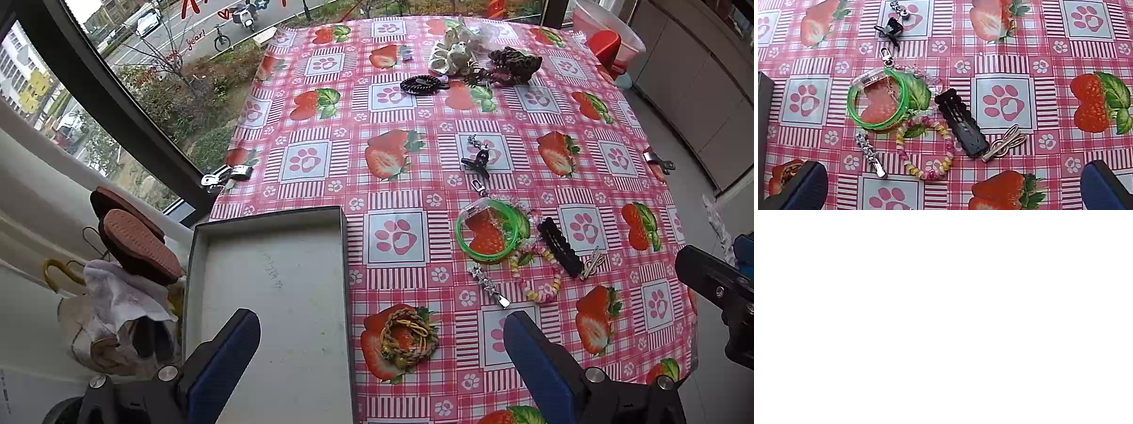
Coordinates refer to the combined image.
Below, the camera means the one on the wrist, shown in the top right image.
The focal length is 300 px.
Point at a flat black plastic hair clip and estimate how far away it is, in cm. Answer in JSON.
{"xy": [961, 122], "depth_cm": 33.8}
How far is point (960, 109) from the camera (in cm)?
34.3
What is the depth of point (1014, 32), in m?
0.39
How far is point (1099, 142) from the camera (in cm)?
32.1
